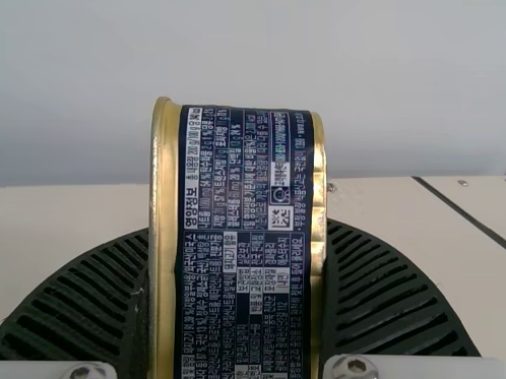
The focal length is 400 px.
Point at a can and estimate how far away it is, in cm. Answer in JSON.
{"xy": [238, 212], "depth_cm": 10.3}
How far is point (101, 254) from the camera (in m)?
0.11
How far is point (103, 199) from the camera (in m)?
0.33
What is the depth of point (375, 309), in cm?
9.0
